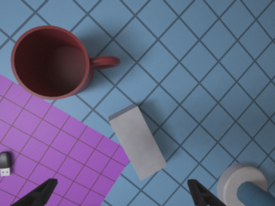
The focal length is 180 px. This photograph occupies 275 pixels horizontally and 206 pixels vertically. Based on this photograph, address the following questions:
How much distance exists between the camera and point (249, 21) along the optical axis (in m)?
0.318

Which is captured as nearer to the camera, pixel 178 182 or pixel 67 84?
pixel 67 84

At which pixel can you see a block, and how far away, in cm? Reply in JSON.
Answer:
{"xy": [137, 141], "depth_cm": 26.1}

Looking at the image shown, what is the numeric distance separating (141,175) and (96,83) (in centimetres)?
15.2

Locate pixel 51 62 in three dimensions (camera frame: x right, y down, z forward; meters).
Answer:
(-0.123, -0.059, 0.265)

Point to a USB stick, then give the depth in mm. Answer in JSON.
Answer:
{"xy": [5, 163], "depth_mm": 261}

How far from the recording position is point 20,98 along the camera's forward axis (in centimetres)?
26.5

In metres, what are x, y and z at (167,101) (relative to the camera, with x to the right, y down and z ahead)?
(0.050, -0.003, 0.305)

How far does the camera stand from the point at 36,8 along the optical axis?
0.848ft

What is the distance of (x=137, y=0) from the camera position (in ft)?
0.924

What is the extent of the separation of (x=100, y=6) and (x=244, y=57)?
256 mm

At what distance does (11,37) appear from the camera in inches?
10.09

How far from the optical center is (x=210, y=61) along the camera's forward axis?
1.025 ft

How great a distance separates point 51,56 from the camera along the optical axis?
0.264 m

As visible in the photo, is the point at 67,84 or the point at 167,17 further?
the point at 167,17

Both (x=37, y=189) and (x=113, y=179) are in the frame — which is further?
(x=113, y=179)

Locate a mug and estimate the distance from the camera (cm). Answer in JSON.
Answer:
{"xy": [54, 63], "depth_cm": 26.5}

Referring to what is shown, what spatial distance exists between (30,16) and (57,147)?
193mm

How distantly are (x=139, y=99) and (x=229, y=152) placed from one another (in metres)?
0.194

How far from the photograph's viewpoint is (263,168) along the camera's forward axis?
352 millimetres
